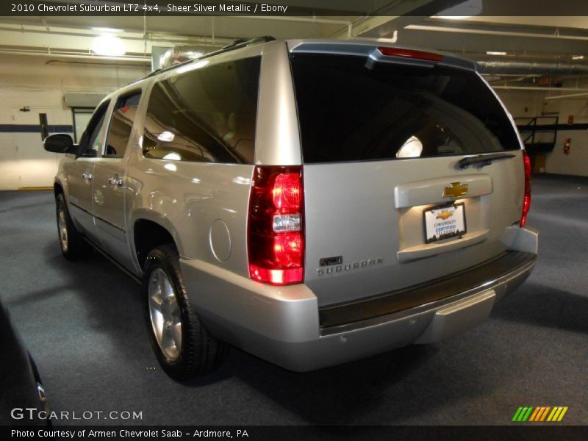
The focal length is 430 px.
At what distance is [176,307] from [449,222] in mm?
1475

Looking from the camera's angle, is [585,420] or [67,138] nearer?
[585,420]

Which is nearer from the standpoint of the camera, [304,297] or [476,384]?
[304,297]

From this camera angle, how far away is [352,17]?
8.53m

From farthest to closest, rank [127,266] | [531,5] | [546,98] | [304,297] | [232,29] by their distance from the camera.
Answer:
[546,98], [232,29], [531,5], [127,266], [304,297]

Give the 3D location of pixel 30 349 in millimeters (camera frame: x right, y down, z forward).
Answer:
(-1696, 830, 2754)

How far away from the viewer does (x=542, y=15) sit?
28.1ft

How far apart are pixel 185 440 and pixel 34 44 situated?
12.1 metres

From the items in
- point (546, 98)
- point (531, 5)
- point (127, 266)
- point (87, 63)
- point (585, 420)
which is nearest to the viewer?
point (585, 420)

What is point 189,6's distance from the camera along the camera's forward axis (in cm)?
838

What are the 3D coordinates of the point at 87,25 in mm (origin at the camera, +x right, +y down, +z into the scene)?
(-4517, -4260, 9344)

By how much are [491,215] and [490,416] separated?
994 millimetres

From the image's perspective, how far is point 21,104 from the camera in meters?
13.3

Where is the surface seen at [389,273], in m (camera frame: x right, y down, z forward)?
(0.42, 0.24, 1.89)

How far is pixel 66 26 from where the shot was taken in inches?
364

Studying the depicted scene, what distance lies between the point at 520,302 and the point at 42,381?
3509 millimetres

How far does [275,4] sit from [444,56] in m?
7.10

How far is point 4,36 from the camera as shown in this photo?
10.8 meters

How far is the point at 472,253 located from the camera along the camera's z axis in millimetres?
2221

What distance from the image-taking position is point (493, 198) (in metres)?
2.21

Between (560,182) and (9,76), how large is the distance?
1809 centimetres

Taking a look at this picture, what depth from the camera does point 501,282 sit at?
2152 millimetres

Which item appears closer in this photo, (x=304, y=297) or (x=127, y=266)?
(x=304, y=297)
